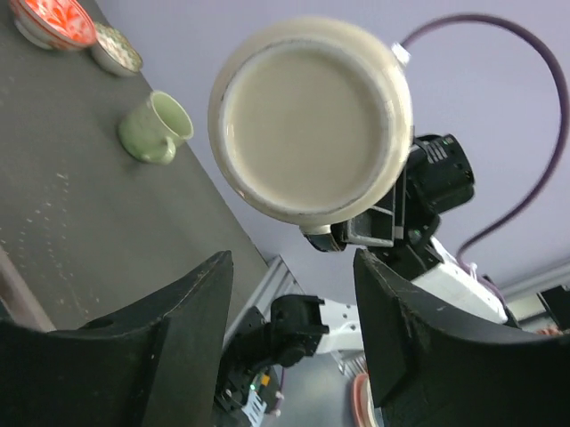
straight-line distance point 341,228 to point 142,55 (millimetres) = 755
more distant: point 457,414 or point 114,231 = point 114,231
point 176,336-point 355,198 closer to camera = point 176,336
